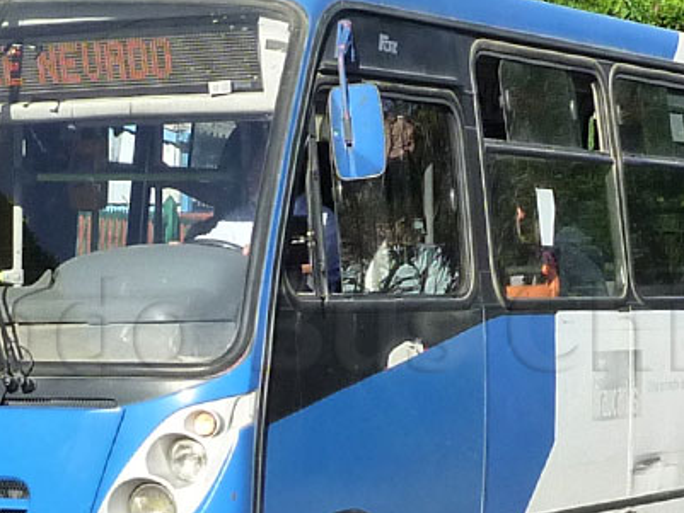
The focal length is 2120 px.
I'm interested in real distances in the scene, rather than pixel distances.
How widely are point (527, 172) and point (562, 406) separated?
3.15ft

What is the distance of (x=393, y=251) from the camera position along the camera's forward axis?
7.63 metres

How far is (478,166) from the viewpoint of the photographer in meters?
8.18

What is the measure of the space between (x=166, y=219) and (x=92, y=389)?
751mm

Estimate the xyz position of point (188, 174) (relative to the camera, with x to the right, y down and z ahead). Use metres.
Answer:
(-0.51, -0.27, 6.99)

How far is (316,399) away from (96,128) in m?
1.18

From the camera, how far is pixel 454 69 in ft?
26.6

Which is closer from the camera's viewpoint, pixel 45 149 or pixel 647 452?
pixel 45 149

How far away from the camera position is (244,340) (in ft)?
21.6

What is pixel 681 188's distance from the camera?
32.4ft

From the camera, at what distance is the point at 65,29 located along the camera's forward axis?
23.7 feet

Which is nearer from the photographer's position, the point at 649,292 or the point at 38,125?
the point at 38,125

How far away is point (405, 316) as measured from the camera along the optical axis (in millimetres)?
7581

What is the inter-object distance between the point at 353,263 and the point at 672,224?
283cm

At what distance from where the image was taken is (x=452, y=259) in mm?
7979

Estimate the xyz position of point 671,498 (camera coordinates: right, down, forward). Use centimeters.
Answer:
(149, 109, 958)

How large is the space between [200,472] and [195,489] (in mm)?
55

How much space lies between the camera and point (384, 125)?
7673 mm

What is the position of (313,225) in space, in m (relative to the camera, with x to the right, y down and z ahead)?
(-0.10, -0.10, 7.08)

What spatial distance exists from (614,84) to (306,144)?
8.95 feet
